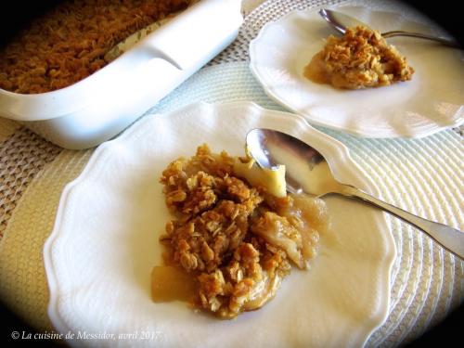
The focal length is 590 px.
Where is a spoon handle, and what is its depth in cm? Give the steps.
Position in the image: (422, 37)
Edges: (382, 32), (458, 44)
Apparent span = √((458 − 382)² + (44 − 32)²) = 77 px
True span ≈ 7.2 cm
Distance = focal length × true span / apparent span = 590 × 7.2 / 77 = 55.2 cm
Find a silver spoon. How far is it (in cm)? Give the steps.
Position in the image: (351, 21)
Edges: (319, 14), (458, 45)
Apparent span = √((458 − 319)² + (45 − 14)²) = 142 px
True span ≈ 13.8 cm
Distance = focal length × true span / apparent span = 590 × 13.8 / 142 = 57.3 cm
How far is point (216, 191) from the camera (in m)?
0.43
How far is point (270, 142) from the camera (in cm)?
45.2
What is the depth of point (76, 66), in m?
0.48
